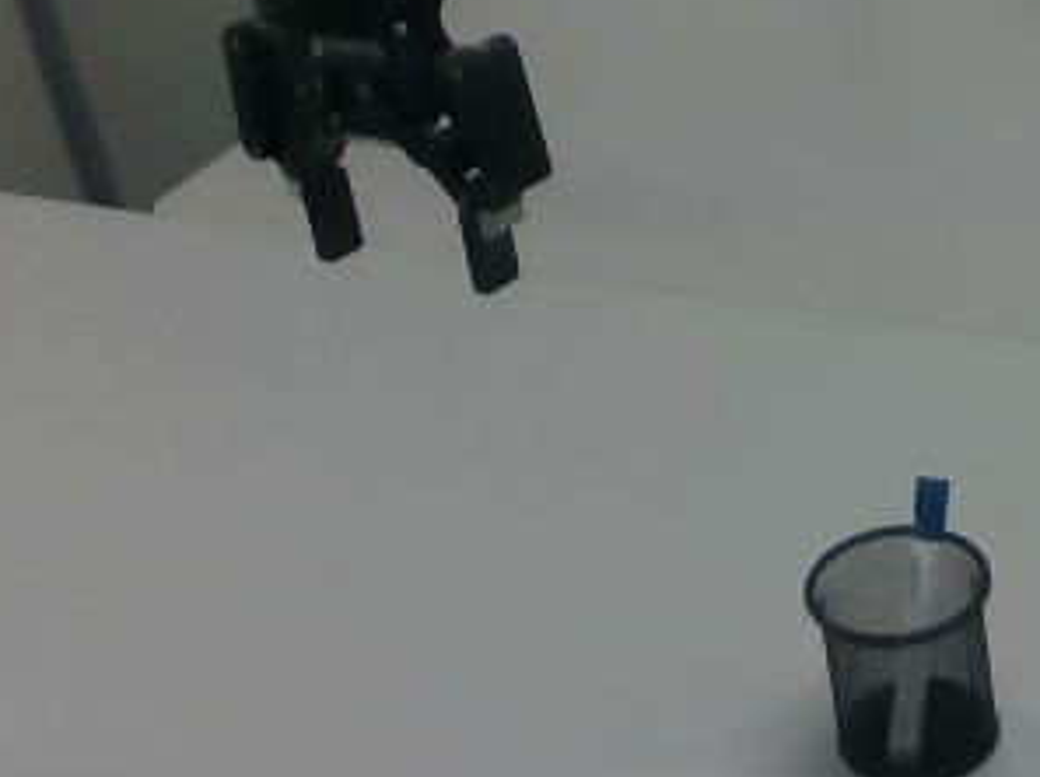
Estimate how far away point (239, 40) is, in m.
0.871
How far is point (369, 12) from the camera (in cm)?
80.4
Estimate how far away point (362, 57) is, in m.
0.834
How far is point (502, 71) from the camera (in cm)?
81.4
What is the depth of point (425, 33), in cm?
82.0
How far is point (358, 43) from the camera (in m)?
0.832
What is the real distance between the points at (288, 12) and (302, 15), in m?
0.006
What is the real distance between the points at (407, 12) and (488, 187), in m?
0.073
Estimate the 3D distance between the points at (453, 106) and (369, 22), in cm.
5.7
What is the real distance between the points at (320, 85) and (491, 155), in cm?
8.4
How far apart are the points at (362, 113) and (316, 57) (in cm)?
2.9
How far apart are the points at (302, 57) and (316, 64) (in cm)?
0.8
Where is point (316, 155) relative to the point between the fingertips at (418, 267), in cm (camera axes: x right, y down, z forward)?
-4.3, -4.7, 0.3
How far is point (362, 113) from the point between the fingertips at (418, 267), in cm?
7.4
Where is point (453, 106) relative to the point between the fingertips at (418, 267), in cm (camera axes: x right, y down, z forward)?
2.1, -6.2, -4.1
